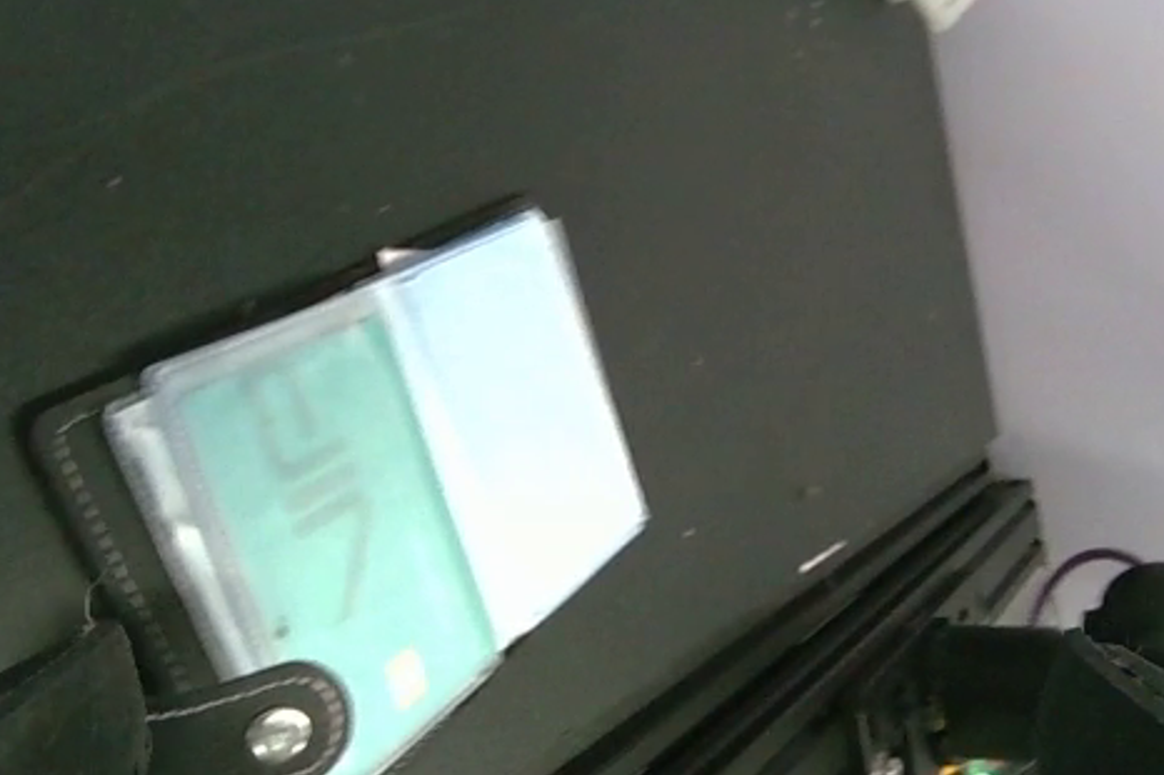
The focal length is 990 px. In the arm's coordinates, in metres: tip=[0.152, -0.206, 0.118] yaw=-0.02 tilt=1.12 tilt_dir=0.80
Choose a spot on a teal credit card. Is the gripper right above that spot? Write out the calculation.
Teal credit card: pixel (315, 483)
Spot straight below the gripper: (41, 660)
Error right in the image ≈ 0.044 m
Error up in the image ≈ 0.034 m
Image right, in the arm's axes = (cos(yaw), sin(yaw)) = (cos(-0.02), sin(-0.02)) = (1.000, -0.020)
Image up, in the arm's axes = (-sin(yaw), cos(yaw)) = (0.020, 1.000)
Move = error right × image right + error up × image up = 0.044 × (1.000, -0.020) + 0.034 × (0.020, 1.000) = (0.045, 0.033) m
Goal = tip + move = (0.152, -0.206) + (0.045, 0.033) = (0.197, -0.173) m
Length of the move = √(0.045² + 0.033²) = 0.056 m
Lined up (within 0.02 m)? 0.056 ≥ 0.02, so no
